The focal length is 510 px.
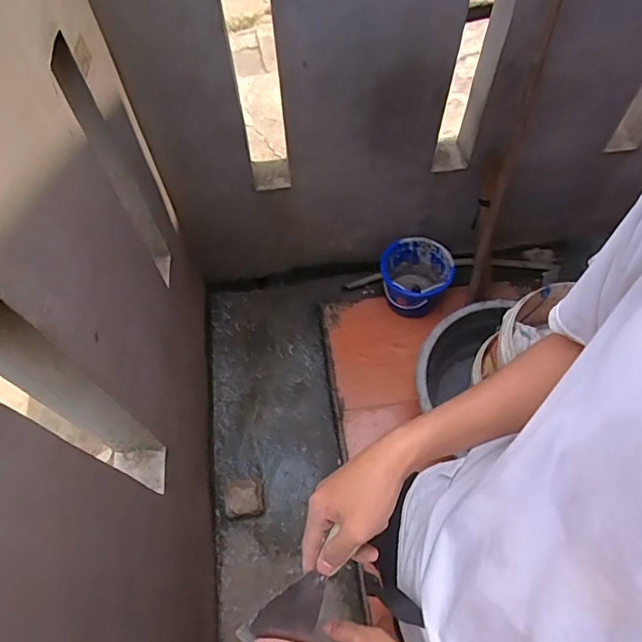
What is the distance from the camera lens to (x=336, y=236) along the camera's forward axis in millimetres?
1791

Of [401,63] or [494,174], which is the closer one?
[401,63]

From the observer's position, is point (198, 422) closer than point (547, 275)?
Yes

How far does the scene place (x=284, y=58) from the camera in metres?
1.18

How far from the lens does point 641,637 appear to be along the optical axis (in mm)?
248

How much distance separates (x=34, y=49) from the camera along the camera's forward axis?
742 millimetres

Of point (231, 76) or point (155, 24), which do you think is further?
point (231, 76)

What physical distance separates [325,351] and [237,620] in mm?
855

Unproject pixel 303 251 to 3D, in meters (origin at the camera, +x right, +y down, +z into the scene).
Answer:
(-0.062, -0.252, 1.843)

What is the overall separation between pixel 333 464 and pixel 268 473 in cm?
20.7

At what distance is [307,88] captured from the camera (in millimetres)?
1246

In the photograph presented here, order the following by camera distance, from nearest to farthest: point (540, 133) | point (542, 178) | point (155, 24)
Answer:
point (155, 24), point (540, 133), point (542, 178)

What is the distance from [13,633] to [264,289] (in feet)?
4.92

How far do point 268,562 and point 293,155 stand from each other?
1.18m

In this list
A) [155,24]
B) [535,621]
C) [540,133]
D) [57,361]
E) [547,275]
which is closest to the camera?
[535,621]

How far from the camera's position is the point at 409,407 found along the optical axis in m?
1.70

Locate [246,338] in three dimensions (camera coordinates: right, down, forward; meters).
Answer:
(-0.272, 0.064, 1.851)

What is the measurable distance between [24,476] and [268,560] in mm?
1072

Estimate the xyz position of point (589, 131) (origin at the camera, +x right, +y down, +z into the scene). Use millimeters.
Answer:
(776, -546, 1470)

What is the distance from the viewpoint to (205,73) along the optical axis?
1216 millimetres

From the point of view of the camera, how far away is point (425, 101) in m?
1.35

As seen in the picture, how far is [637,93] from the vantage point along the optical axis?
138.4 centimetres

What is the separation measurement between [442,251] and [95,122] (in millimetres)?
1139
